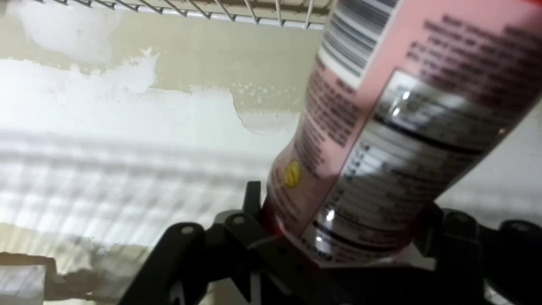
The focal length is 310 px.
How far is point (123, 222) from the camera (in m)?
0.393
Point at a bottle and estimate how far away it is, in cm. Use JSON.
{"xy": [424, 87], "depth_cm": 8.1}
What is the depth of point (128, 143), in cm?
37.7
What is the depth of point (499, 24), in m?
0.070
